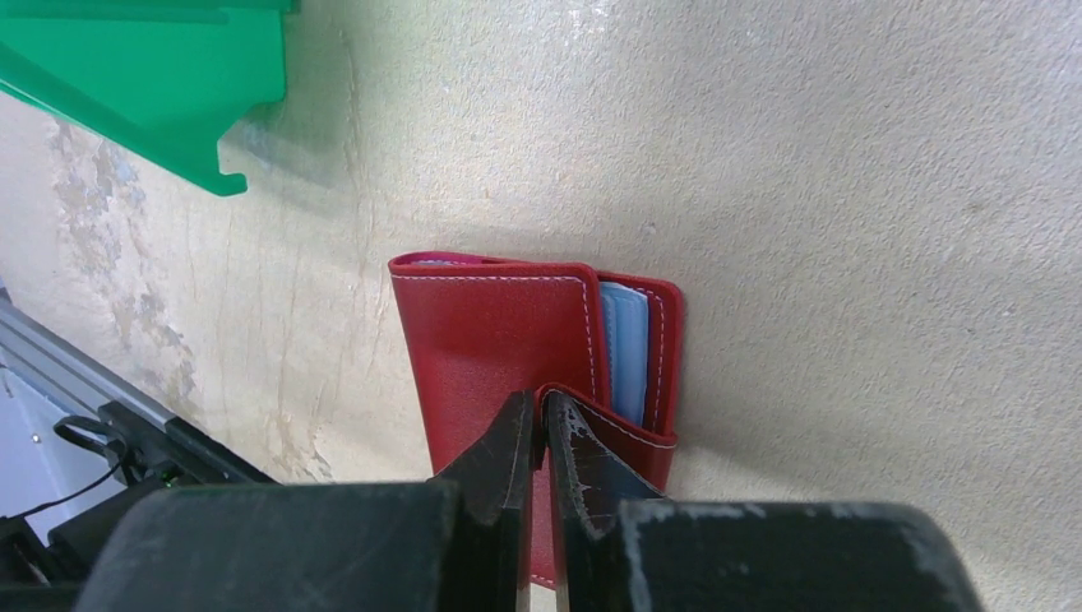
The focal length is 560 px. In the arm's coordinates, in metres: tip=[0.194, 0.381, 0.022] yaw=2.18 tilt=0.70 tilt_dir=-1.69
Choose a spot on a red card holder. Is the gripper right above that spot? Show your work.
Red card holder: at (491, 332)
Spot straight below the gripper: (573, 387)
Error right in the image ≈ -0.018 m
Error up in the image ≈ 0.018 m
Image right, in the arm's axes = (cos(yaw), sin(yaw)) = (cos(2.18), sin(2.18)) = (-0.572, 0.820)
Image up, in the arm's axes = (-sin(yaw), cos(yaw)) = (-0.820, -0.572)
Move = error right * image right + error up * image up = -0.018 * (-0.572, 0.820) + 0.018 * (-0.820, -0.572) = (-0.004, -0.025) m
Target = tip + move = (0.194, 0.381) + (-0.004, -0.025) = (0.190, 0.356) m
Length of the move = sqrt((-0.004)^2 + (-0.025)^2) = 0.025 m
Lined up (within 0.02 m)? 0.025 >= 0.02, so no
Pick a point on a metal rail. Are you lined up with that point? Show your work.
Metal rail: at (78, 384)
Spot straight below the gripper: (573, 387)
Error right in the image ≈ -0.401 m
Error up in the image ≈ -0.114 m
Image right, in the arm's axes = (cos(yaw), sin(yaw)) = (cos(2.18), sin(2.18)) = (-0.572, 0.820)
Image up, in the arm's axes = (-sin(yaw), cos(yaw)) = (-0.820, -0.572)
Move = error right * image right + error up * image up = -0.401 * (-0.572, 0.820) + (-0.114) * (-0.820, -0.572) = (0.323, -0.264) m
Target = tip + move = (0.194, 0.381) + (0.323, -0.264) = (0.517, 0.117) m
Length of the move = sqrt(0.323^2 + (-0.264)^2) = 0.417 m
Lined up (within 0.02 m)? 0.417 >= 0.02, so no
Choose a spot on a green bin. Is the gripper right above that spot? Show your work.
Green bin: at (153, 77)
Spot straight below the gripper: (573, 387)
Error right in the image ≈ -0.095 m
Error up in the image ≈ 0.084 m
Image right, in the arm's axes = (cos(yaw), sin(yaw)) = (cos(2.18), sin(2.18)) = (-0.572, 0.820)
Image up, in the arm's axes = (-sin(yaw), cos(yaw)) = (-0.820, -0.572)
Move = error right * image right + error up * image up = -0.095 * (-0.572, 0.820) + 0.084 * (-0.820, -0.572) = (-0.015, -0.126) m
Target = tip + move = (0.194, 0.381) + (-0.015, -0.126) = (0.179, 0.255) m
Length of the move = sqrt((-0.015)^2 + (-0.126)^2) = 0.127 m
Lined up (within 0.02 m)? 0.127 >= 0.02, so no
